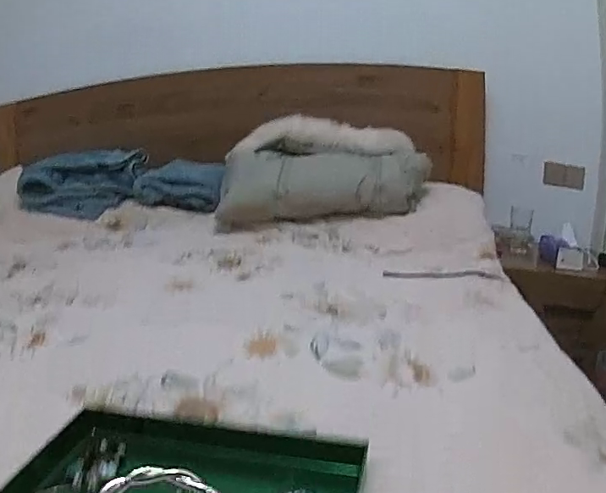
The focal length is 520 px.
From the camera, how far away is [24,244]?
136.6 cm

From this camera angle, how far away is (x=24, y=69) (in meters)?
1.819

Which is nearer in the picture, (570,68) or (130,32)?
(570,68)

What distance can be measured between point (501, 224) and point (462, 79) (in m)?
0.515

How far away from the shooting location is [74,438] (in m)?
0.465

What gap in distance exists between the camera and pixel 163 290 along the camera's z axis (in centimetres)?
94.8

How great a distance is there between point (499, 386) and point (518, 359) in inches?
3.95

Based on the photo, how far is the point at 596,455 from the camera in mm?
451

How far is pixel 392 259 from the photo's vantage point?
113.3 cm

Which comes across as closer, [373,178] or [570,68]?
[373,178]

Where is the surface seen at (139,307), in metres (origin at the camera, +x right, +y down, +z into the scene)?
(-0.280, 0.100, 0.859)

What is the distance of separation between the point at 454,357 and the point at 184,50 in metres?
1.505

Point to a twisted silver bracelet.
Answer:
(152, 476)

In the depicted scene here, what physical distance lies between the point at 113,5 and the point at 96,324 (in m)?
1.464

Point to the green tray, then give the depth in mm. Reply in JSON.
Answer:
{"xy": [341, 490], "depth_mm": 414}

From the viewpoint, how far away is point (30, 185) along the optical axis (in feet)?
4.940

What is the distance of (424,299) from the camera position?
2.943 ft

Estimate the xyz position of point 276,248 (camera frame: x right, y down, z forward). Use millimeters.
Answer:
(-60, 5, 1183)

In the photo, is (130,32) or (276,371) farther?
(130,32)
